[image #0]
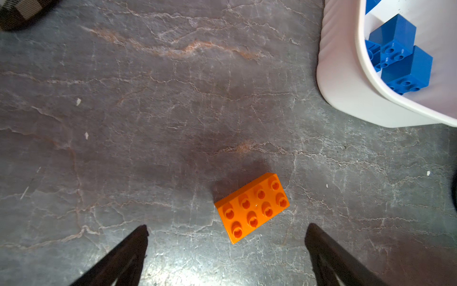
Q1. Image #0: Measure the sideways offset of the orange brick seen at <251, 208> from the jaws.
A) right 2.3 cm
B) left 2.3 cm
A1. A

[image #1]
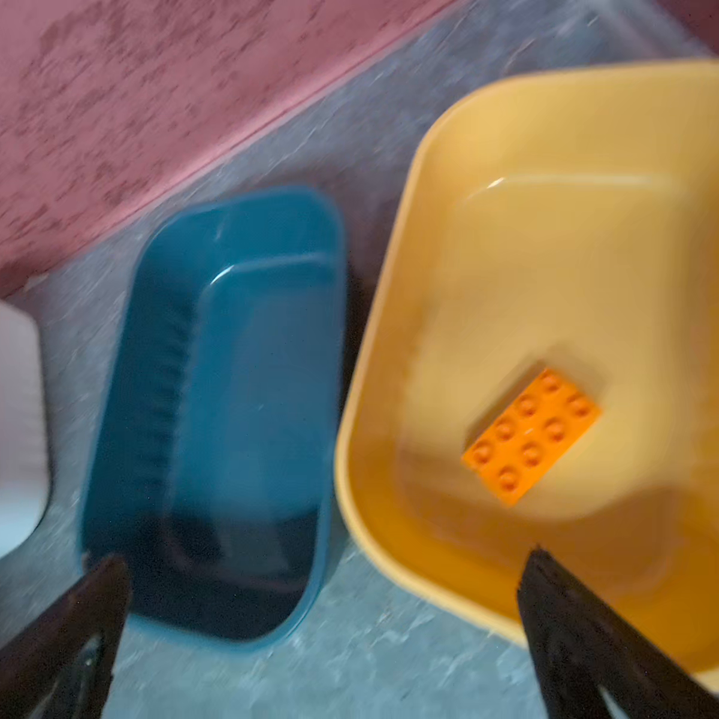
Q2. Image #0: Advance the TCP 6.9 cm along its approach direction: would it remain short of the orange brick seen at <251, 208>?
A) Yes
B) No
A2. B

